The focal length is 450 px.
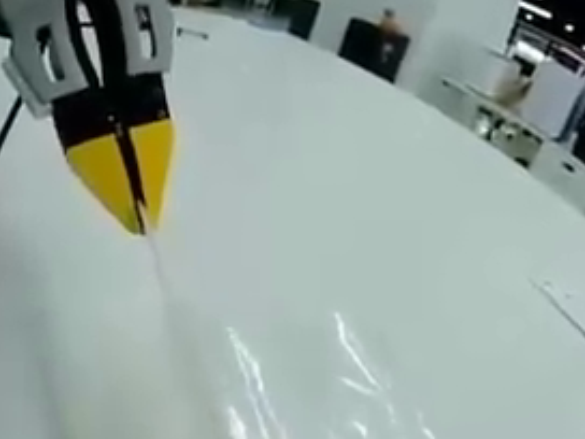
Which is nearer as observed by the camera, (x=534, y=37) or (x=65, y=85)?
(x=65, y=85)

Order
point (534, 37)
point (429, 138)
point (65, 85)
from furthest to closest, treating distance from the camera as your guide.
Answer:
point (534, 37)
point (429, 138)
point (65, 85)

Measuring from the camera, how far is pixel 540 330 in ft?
1.393

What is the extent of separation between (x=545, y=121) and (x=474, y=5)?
0.844m

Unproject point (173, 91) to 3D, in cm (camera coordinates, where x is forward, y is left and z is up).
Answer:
(66.0, 17.9, 20.0)

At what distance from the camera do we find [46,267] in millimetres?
271

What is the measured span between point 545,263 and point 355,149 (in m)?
0.337

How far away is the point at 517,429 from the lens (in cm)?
28.8

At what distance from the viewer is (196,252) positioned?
341 millimetres

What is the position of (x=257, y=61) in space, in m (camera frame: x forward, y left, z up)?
(1.063, 0.079, 0.390)

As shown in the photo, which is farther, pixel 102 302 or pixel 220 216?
pixel 220 216

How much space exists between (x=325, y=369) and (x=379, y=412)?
1.79 inches

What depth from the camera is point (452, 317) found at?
1.265 ft

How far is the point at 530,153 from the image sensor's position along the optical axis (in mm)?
3439

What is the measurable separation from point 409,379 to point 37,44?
30.0 centimetres

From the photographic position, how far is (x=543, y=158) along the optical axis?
1990 mm

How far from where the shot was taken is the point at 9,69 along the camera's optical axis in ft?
0.502

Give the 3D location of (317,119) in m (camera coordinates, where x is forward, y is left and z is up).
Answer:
(0.763, -0.044, 0.171)

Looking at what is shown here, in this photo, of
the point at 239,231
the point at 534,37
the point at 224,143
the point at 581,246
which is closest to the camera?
the point at 239,231

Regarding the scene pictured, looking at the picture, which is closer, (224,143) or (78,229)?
(78,229)

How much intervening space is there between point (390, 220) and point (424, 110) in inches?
33.10

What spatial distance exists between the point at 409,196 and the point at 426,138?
39.9cm

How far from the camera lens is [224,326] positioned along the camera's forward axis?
0.286m
